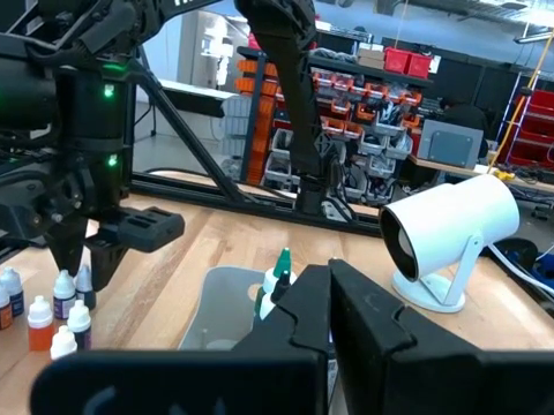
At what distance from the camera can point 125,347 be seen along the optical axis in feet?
1.13

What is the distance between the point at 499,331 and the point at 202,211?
0.49m

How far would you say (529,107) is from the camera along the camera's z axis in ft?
11.12

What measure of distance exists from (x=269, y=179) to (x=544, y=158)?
2817 millimetres

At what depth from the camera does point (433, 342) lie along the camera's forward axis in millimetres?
59

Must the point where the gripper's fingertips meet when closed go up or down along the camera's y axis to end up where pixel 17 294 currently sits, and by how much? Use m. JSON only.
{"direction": "down", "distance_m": 0.061}

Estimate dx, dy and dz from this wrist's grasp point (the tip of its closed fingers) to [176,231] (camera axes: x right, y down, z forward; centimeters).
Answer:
(-10.4, 0.2, 22.6)

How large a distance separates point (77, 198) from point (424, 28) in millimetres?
4858

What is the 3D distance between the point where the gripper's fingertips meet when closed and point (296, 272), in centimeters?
42.3

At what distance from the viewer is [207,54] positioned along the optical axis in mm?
4397

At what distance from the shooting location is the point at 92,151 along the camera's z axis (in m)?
0.30

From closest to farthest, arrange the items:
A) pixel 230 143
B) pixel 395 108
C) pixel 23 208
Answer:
pixel 23 208 → pixel 395 108 → pixel 230 143

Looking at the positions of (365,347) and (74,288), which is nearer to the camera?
(365,347)

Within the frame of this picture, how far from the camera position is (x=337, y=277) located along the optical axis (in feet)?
0.30

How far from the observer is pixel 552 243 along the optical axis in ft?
9.66

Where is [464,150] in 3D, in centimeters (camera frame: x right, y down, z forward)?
(107.0, -32.5, 208.8)

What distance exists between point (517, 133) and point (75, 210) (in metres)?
4.06

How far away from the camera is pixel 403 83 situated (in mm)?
2038

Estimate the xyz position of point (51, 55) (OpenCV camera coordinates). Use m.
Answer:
(-0.153, -0.103, 0.259)

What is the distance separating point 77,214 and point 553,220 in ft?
13.79

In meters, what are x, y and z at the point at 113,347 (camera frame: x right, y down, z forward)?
(-0.147, 0.127, 0.341)

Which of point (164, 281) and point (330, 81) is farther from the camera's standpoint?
point (330, 81)

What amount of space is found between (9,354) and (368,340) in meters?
0.36

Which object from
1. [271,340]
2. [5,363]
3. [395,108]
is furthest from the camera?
[395,108]

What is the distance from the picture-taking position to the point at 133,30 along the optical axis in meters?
0.29

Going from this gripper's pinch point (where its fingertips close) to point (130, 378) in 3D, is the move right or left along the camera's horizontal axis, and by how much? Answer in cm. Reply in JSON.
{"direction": "left", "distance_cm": 2.9}

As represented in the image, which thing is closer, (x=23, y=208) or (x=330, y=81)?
(x=23, y=208)
